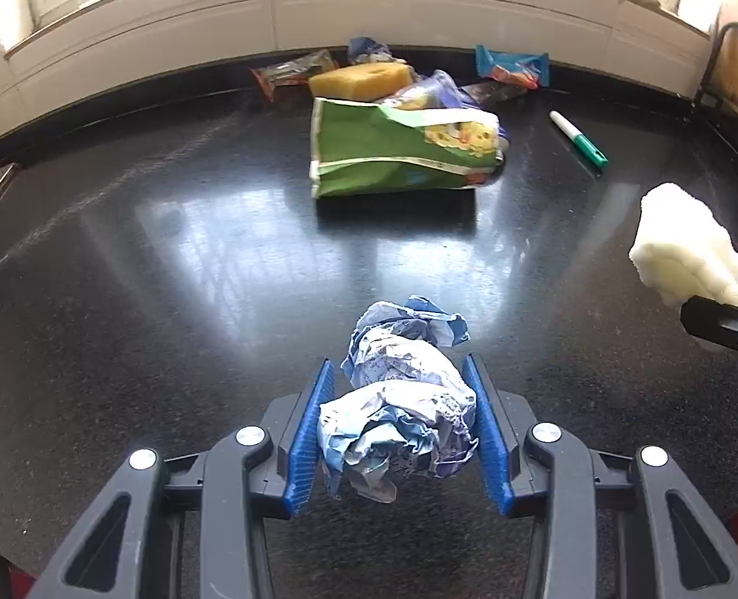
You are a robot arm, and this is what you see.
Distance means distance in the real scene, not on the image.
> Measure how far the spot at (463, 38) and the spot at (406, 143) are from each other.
27.2 cm
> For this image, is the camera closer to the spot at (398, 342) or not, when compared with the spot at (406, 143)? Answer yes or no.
yes
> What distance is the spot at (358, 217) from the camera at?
25.1 cm
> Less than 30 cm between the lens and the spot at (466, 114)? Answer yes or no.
yes
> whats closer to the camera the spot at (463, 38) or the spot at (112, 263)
the spot at (112, 263)
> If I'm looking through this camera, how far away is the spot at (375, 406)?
9.5 cm
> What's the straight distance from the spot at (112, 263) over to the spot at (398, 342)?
23.5 cm
